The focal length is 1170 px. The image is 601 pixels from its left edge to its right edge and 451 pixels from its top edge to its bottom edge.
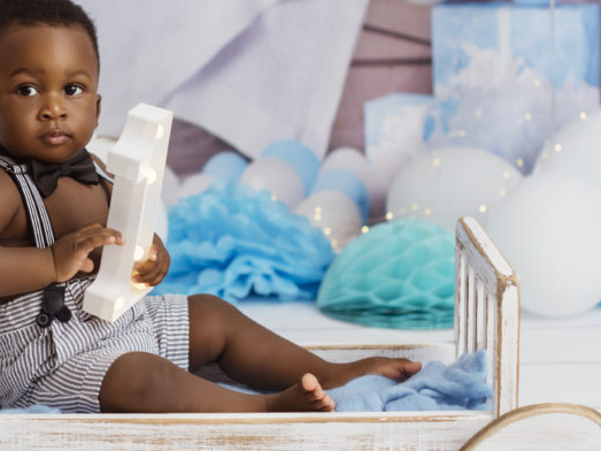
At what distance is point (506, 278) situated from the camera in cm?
136

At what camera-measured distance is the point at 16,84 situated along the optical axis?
4.60 ft

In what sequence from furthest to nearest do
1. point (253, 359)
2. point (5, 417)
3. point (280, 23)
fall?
point (280, 23)
point (253, 359)
point (5, 417)

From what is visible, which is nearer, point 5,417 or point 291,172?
point 5,417

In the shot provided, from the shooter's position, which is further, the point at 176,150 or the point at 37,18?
the point at 176,150

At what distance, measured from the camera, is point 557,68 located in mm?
2867

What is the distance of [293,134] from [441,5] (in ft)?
1.54

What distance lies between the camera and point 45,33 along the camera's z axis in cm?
139

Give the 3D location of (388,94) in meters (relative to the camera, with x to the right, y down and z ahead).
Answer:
(0.21, -0.32, 2.87)

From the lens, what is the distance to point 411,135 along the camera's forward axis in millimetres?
2878

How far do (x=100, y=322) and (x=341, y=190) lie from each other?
4.70 feet

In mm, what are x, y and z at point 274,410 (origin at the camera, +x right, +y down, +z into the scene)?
(-33, 224, 1441)

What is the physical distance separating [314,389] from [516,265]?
0.98m

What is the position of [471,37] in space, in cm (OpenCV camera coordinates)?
(41, -45, 283)

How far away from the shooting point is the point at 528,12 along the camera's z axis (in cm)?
282

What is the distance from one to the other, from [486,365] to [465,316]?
8.4 inches

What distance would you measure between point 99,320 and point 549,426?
1.82 ft

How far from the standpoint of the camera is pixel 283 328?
2.30 metres

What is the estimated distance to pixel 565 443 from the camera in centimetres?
133

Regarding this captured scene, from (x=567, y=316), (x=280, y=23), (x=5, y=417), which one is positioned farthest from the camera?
(x=280, y=23)

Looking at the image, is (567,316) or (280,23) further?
(280,23)

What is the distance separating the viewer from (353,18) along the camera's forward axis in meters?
2.82

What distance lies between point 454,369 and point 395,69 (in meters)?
1.48
